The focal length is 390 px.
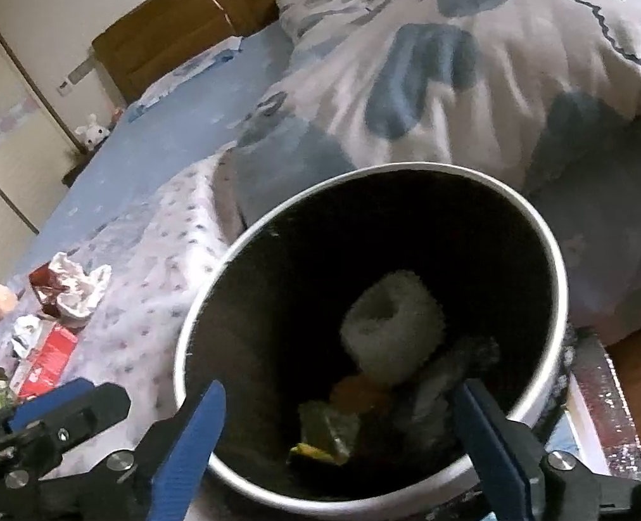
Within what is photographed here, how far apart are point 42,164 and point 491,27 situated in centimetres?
264.0

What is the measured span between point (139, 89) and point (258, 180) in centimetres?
227.7

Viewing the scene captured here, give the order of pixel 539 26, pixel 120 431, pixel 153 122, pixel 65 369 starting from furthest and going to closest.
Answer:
1. pixel 153 122
2. pixel 65 369
3. pixel 539 26
4. pixel 120 431

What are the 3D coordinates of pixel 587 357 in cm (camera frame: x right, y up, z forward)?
(37.0, -13.1, 43.8)

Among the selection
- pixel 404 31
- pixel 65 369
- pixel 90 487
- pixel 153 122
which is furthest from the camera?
pixel 153 122

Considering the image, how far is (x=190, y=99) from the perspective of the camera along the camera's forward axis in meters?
1.34

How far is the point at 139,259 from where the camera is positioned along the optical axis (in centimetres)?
36.5

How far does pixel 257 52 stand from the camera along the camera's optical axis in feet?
4.61

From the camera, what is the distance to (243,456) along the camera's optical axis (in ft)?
0.57

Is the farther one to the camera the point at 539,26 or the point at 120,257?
the point at 120,257

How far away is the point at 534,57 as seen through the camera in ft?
0.81

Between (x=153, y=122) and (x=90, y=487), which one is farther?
(x=153, y=122)

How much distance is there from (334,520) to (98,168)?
5.249 feet

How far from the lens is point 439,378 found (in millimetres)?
239

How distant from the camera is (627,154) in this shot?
314mm

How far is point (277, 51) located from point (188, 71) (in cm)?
80.4

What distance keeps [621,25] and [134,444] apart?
0.49 metres

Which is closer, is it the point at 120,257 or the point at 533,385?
the point at 533,385

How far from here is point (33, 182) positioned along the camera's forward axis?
1903mm

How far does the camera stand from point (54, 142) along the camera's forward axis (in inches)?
84.37

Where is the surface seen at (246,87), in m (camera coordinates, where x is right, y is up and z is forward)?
(-0.220, 0.507, 1.050)

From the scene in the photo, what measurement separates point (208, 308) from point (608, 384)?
0.50 m

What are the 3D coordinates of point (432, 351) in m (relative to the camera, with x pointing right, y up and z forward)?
(0.080, -0.064, 0.265)
